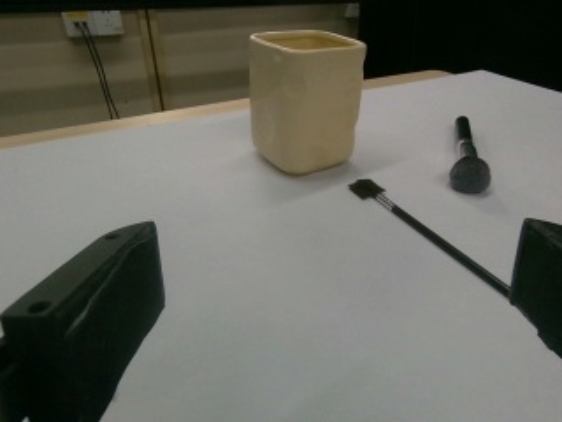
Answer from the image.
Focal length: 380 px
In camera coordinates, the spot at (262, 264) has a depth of 0.25 metres.
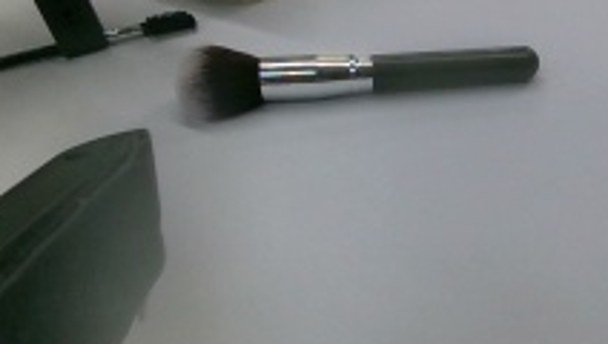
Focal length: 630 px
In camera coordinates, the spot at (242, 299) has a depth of 0.21 metres.
